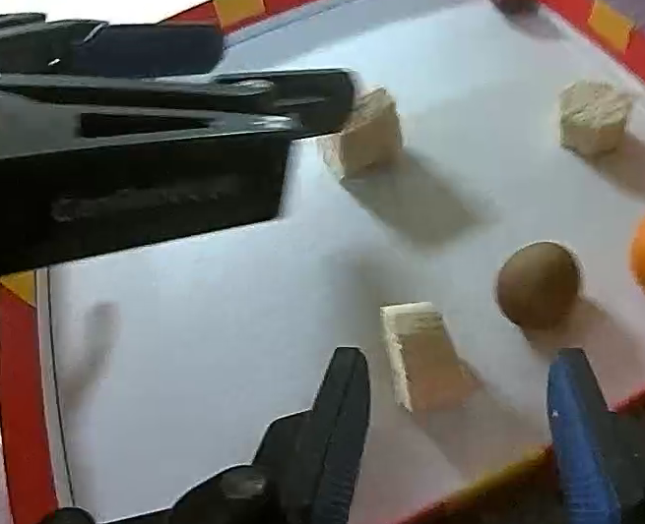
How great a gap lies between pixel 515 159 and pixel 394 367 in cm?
9.5

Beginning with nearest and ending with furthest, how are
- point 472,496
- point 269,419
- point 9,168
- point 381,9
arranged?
point 9,168, point 472,496, point 269,419, point 381,9

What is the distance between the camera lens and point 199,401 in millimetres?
187

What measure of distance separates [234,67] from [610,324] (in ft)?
0.707

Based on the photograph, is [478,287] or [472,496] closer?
[472,496]

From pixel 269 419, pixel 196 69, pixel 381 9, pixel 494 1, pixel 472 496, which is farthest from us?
pixel 381 9

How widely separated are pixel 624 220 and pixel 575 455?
0.386 ft

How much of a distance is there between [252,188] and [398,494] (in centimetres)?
9.3

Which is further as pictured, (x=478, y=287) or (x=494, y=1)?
(x=494, y=1)

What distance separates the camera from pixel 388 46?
0.889 feet

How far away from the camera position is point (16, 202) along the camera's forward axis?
0.081m

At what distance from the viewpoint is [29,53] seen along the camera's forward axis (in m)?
0.153

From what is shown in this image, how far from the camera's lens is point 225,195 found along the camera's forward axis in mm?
106

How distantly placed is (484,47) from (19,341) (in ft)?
0.745

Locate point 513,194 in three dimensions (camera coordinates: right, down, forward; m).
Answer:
(0.066, -0.023, 0.202)

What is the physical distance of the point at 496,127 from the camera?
0.223 metres

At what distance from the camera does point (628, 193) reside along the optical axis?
189mm

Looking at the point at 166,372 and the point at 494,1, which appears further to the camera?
the point at 494,1

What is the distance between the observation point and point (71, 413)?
19.6 centimetres

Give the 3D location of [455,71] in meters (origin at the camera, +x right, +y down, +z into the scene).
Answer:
(0.056, -0.082, 0.248)

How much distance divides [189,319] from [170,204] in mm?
111

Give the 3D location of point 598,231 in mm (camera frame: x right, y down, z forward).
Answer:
(90, -9, 184)

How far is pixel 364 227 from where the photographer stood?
21.0 cm
